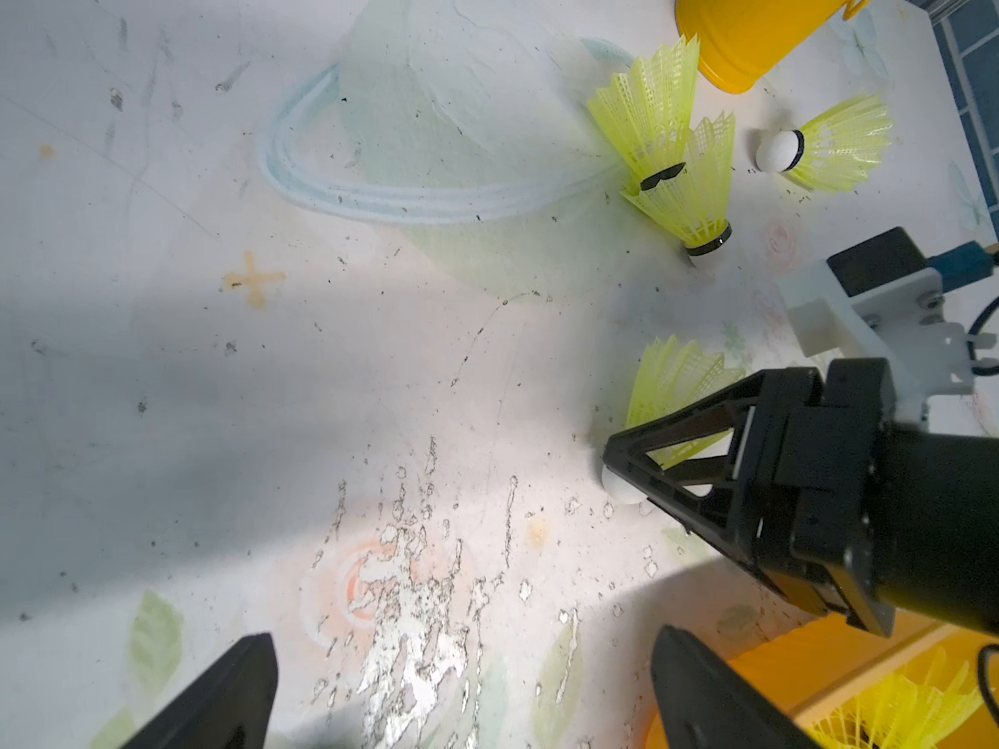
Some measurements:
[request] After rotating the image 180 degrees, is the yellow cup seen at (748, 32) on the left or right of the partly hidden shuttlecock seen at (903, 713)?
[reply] Right.
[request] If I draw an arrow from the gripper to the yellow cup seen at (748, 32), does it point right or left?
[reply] Right.
